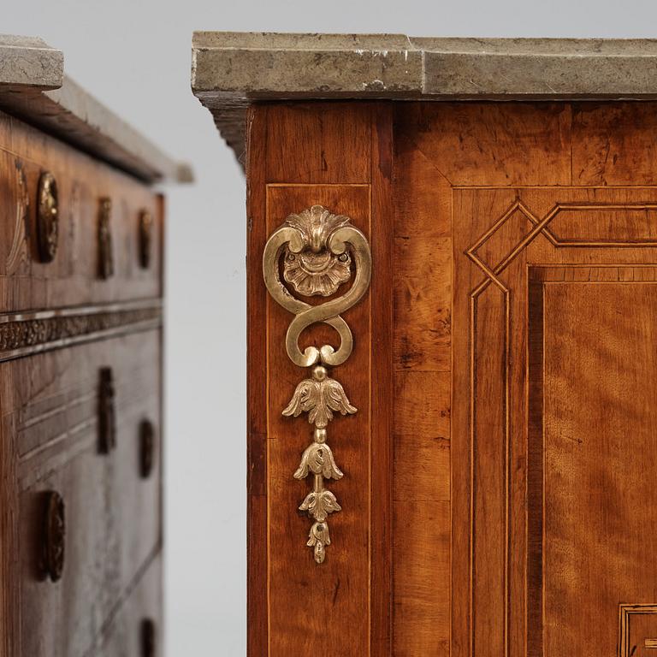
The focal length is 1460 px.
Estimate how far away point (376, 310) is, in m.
0.92
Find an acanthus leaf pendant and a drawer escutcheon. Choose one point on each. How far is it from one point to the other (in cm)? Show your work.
Acanthus leaf pendant: pixel (319, 393), depth: about 91.4 cm
Drawer escutcheon: pixel (47, 217), depth: about 119.3 cm
Gap across the image: about 25.9 cm
Depth gap = 119.3 - 91.4 = 27.9 cm
Distance = sqrt(gap across the image^2 + depth gap^2) = sqrt(25.9^2 + 27.9^2) = 38.1 cm
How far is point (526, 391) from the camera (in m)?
0.93
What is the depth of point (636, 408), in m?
0.93
